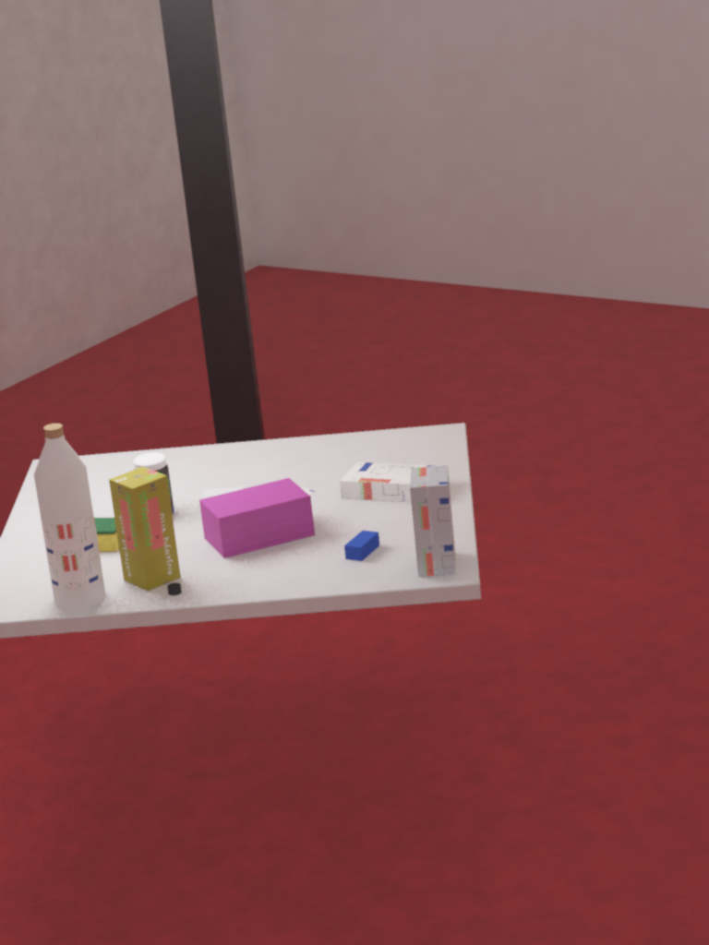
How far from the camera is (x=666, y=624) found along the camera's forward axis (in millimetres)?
4791

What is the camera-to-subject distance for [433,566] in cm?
365.0

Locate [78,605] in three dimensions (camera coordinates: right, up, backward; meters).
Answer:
(-0.461, -0.223, -3.671)

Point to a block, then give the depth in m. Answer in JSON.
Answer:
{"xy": [362, 545], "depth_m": 3.739}

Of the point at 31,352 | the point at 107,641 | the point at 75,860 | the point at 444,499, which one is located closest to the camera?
the point at 444,499

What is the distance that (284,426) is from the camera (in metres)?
6.187

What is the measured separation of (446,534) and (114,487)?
1.854 feet

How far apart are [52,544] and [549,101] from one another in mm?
3636

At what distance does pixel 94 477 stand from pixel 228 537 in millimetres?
530

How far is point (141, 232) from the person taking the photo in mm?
7190

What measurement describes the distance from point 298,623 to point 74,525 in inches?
55.93

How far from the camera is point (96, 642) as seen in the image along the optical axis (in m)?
4.987

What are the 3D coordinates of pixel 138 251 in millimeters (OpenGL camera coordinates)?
(-706, 725, -7192)

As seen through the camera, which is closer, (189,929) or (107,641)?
(189,929)

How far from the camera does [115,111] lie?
275.82 inches

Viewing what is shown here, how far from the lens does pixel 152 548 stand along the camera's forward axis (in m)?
3.698

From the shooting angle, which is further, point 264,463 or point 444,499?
point 264,463

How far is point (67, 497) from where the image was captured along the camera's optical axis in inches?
141.80
